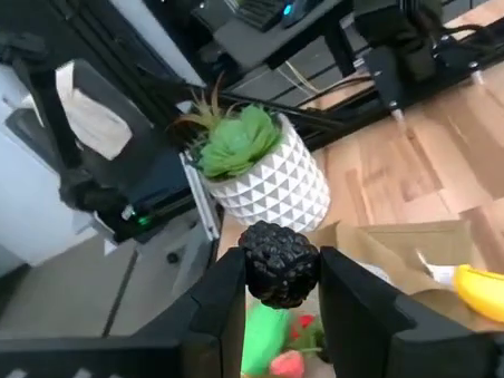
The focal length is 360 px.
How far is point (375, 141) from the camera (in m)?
0.512
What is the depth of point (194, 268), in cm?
194.7
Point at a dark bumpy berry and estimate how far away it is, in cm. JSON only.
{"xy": [280, 251], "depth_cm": 10.4}
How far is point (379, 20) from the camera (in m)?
0.455
